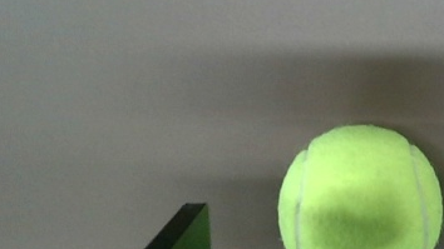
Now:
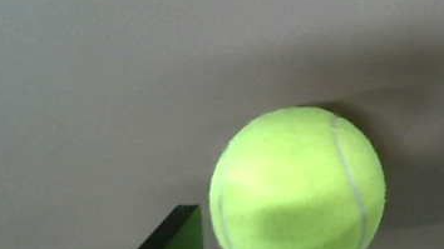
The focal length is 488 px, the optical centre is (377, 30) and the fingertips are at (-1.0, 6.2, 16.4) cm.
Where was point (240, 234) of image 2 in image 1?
[313, 242]
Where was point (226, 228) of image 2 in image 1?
[299, 233]
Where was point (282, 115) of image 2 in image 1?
[366, 134]
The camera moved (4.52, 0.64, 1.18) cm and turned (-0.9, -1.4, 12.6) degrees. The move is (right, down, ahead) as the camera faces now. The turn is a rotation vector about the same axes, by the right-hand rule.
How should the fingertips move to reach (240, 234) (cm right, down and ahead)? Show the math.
Same point in image 1: (313, 242)
Lens distortion: small
With the camera's turn undone = (313, 242) rotated by (0.9, 1.4, -12.6) degrees = (372, 240)
Parallax in x = 372 - 240 = 132 px
Pixels from centre = 372 - 377 = -5 px
Depth = (focal length * move right - pixels from centre * move ahead) / parallax = (488 * 4.52 - (-5) * 1.18) / 132 = (2205.76 - (-5.9)) / 132 = 2211.66 / 132 = 16.8 cm
Right of the camera = (x - centre x) * depth / focal length = (240 - 377) * 16.8 / 488 = -4.7 cm
Down from the camera = (y - centre y) * depth / focal length = (234 - 30) * 16.8 / 488 = 7.0 cm
Offset = (right, down, depth) - fingertips = (-4.7, 7.0, 16.8) - (-1.0, 6.2, 16.4) = (-3.7, 0.8, 0.4) cm
Between the fingers? maybe
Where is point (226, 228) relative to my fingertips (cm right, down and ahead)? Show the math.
Same point in image 1: (299, 233)
Lens distortion: small
With the camera's turn undone = (299, 233) rotated by (0.9, 1.4, -12.6) degrees = (356, 234)
Parallax in x = 356 - 226 = 130 px
Pixels from centre = 356 - 377 = -21 px
Depth = (focal length * move right - pixels from centre * move ahead) / parallax = (488 * 4.52 - (-21) * 1.18) / 130 = (2205.76 - (-24.78)) / 130 = 2230.54 / 130 = 17.2 cm
Right of the camera = (x - centre x) * depth / focal length = (226 - 377) * 17.2 / 488 = -5.3 cm
Down from the camera = (y - centre y) * depth / focal length = (228 - 30) * 17.2 / 488 = 7.0 cm
Offset = (right, down, depth) - fingertips = (-5.3, 7.0, 17.2) - (-1.0, 6.2, 16.4) = (-4.3, 0.8, 0.8) cm
Between the fingers? maybe
